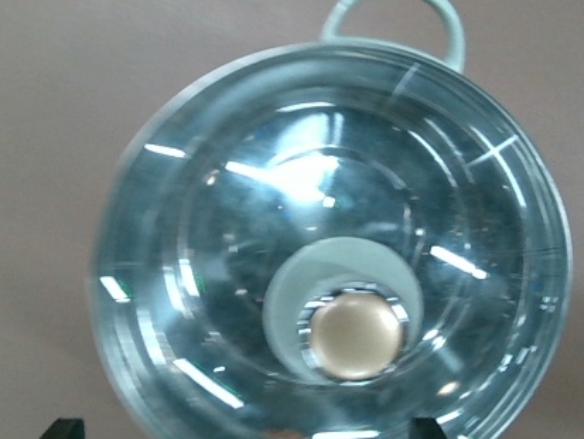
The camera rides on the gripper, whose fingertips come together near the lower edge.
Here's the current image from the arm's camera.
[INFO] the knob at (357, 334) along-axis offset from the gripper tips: 51 mm
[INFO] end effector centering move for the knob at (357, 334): 39 mm to the right, 14 mm up
